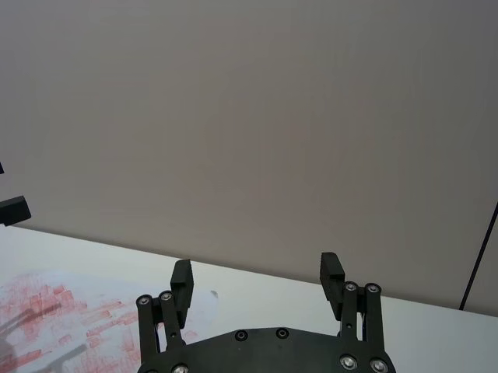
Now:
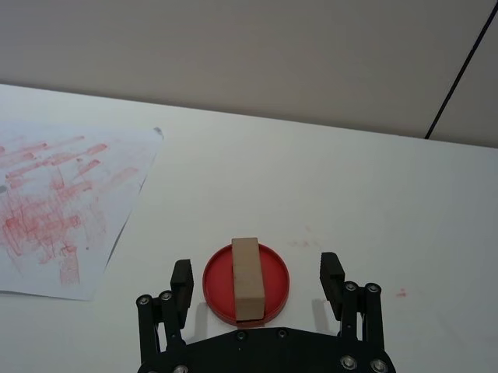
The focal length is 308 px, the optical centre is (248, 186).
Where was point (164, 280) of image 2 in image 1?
out of view
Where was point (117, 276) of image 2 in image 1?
out of view
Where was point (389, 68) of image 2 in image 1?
[415, 249]
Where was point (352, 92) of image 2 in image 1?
[384, 265]
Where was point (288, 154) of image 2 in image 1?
[330, 322]
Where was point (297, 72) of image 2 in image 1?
[335, 247]
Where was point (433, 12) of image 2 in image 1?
[444, 213]
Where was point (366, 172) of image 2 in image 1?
[406, 347]
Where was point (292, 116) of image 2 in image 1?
hidden
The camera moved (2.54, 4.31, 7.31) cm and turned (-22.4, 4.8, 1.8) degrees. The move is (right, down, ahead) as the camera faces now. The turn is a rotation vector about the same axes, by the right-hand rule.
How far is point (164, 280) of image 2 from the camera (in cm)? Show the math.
Match in image 1: out of view, so can't triangulate
Depth ~ 23.2 cm
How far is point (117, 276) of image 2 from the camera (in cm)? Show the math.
Match in image 1: out of view, so can't triangulate
Depth ~ 23.3 cm
